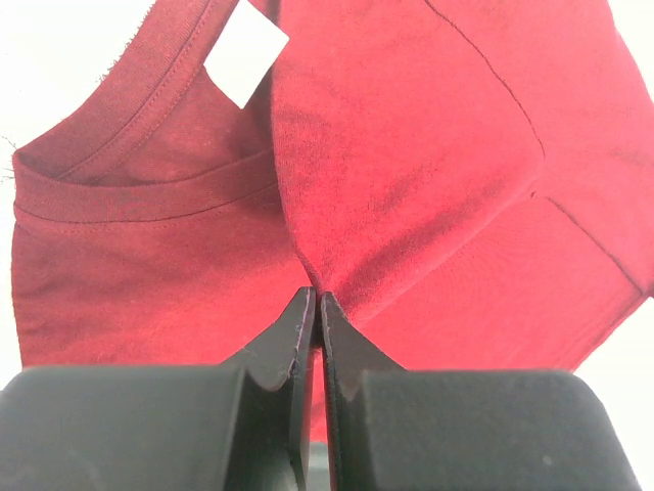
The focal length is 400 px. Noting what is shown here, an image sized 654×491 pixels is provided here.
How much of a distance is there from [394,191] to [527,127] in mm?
115

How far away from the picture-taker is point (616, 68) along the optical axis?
0.846ft

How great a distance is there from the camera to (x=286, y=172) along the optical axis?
191 millimetres

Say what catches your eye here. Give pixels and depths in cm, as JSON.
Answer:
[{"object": "white label", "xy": [245, 50], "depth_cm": 15.6}, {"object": "cloth", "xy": [408, 154], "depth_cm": 23.3}]

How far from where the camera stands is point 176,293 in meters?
0.216

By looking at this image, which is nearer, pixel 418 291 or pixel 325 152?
pixel 325 152

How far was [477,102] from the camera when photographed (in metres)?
0.240

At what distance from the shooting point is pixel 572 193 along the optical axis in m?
0.324

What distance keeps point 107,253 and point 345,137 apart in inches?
5.11

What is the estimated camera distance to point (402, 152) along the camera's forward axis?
0.757ft

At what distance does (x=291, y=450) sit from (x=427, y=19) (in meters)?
0.205

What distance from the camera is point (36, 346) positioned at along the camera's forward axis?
0.195 metres

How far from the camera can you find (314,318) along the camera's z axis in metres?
0.117

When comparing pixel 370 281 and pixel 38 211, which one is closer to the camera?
pixel 38 211

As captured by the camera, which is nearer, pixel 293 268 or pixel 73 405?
pixel 73 405

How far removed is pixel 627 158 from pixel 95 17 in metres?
0.385

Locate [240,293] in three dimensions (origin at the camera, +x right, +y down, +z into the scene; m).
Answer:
(-0.046, 0.026, 0.235)

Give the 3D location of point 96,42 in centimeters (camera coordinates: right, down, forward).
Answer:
(-8.2, -7.7, 14.7)
